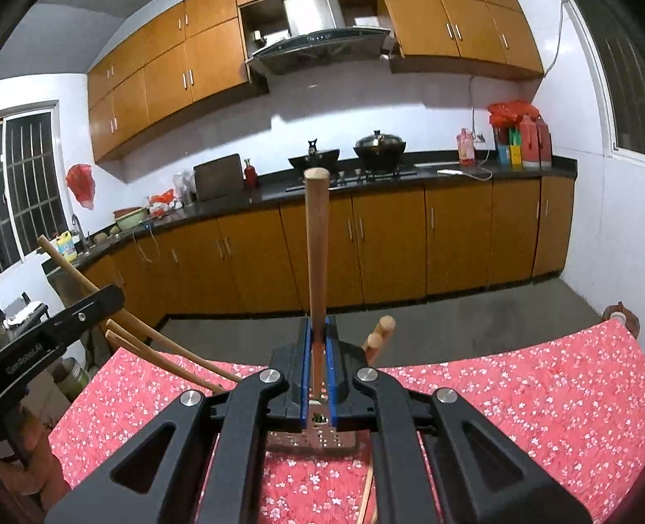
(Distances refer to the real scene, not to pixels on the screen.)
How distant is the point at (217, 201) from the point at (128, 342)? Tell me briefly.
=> ~1.64 m
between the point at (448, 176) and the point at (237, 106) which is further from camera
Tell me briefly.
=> Farther: the point at (237, 106)
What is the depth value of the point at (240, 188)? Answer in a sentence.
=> The depth is 1.77 m.
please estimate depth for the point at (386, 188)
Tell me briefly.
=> Depth: 1.20 m.
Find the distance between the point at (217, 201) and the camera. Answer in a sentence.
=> The point at (217, 201) sits about 1.61 m away.
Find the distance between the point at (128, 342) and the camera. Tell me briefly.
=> Depth: 0.15 m.
